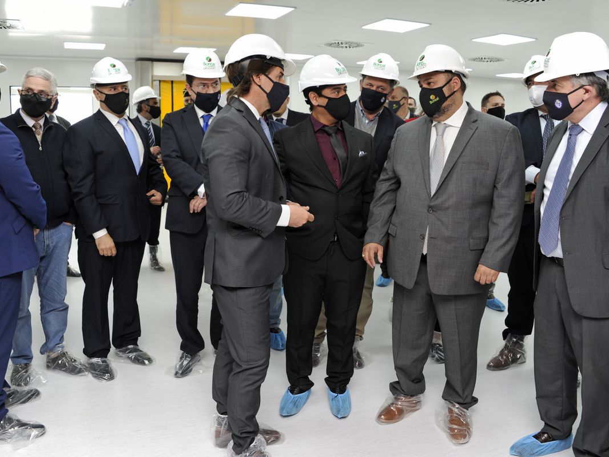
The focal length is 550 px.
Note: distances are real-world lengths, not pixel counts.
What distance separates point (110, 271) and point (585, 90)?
108 inches

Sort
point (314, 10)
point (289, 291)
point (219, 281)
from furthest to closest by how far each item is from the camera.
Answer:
point (314, 10)
point (289, 291)
point (219, 281)

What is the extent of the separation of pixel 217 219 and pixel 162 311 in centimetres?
260

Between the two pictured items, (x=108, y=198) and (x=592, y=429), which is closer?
(x=592, y=429)

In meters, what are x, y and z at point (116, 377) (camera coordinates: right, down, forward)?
(-1.15, 0.92, 3.35)

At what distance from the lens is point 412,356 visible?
287 cm

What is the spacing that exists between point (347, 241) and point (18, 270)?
1595 millimetres

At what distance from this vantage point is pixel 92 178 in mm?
3159

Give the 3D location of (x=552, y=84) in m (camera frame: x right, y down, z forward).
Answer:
(1.05, -0.61, 2.33)

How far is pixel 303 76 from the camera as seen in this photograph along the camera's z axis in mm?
2776

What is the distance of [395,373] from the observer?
11.4 feet

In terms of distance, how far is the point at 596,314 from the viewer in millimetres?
2250

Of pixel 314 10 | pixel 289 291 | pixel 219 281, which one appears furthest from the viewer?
pixel 314 10

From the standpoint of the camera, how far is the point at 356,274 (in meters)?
2.89

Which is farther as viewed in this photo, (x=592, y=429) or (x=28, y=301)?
(x=28, y=301)

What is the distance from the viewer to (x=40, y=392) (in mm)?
3100

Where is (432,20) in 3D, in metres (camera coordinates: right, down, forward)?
(1.93, -3.14, 8.31)

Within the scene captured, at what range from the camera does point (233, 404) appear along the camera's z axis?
7.83 ft

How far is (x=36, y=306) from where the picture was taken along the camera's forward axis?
186 inches

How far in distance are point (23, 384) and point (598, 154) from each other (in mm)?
3226

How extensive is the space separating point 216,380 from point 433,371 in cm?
154

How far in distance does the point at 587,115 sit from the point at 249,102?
142 centimetres
